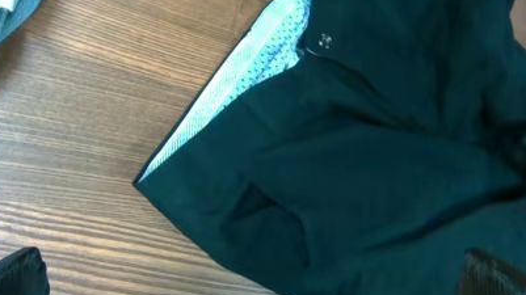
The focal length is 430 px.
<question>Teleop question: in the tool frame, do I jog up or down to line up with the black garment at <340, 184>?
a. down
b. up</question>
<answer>a. down</answer>
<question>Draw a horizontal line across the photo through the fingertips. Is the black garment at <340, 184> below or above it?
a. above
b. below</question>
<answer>a. above</answer>
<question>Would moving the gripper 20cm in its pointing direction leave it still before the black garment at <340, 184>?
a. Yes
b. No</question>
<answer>a. Yes</answer>
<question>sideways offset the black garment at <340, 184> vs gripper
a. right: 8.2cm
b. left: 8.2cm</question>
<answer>a. right: 8.2cm</answer>
